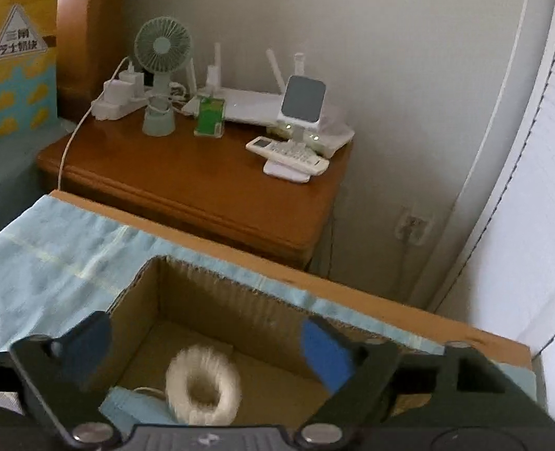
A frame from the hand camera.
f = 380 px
### Work out how far the blue face mask at (131, 405) is from the wooden nightstand at (201, 186).
Options: 18.6 cm | 39.8 cm
39.8 cm

### Which is further into the scene, the cream fluffy scrunchie at (204, 387) or the blue face mask at (131, 405)?
Options: the cream fluffy scrunchie | the blue face mask
the cream fluffy scrunchie

### What distance is the wooden nightstand at (201, 186) from the camera at?
Options: 55.2 cm | 87.7 cm | 34.8 cm
55.2 cm

### Estimate, in the real 3D scene, the distance from the cream fluffy scrunchie at (204, 387) to point (99, 248).
Options: 17.9 cm | 38.4 cm
17.9 cm

### How far away from the viewer does point (194, 174) sit?
Options: 31.1 cm | 57.6 cm
57.6 cm

### Distance of point (14, 327) from the lens?
Options: 6.9 cm | 25.2 cm | 13.2 cm | 3.6 cm
25.2 cm

